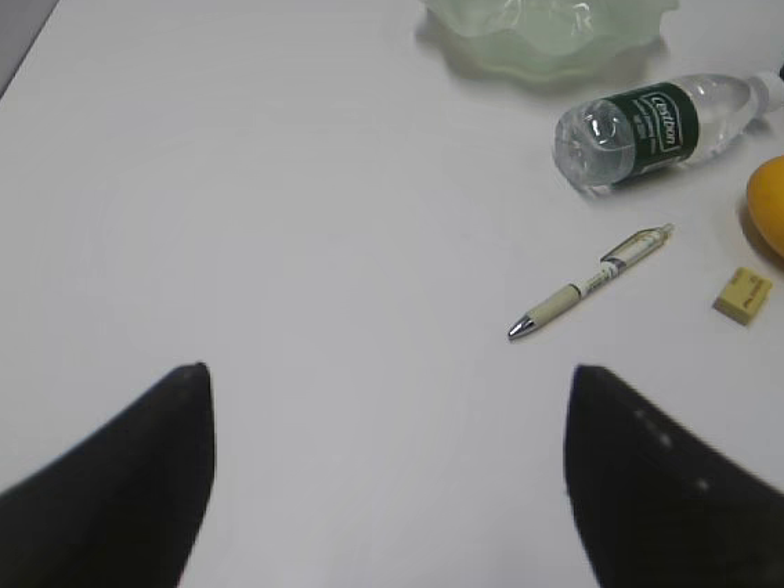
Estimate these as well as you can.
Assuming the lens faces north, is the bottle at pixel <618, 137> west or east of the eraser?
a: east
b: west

b

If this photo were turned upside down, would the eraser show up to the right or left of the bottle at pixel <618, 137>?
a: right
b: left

b

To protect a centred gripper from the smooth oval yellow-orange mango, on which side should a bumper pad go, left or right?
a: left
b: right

b

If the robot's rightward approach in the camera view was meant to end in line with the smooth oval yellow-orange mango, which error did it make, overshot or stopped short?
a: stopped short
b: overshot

a

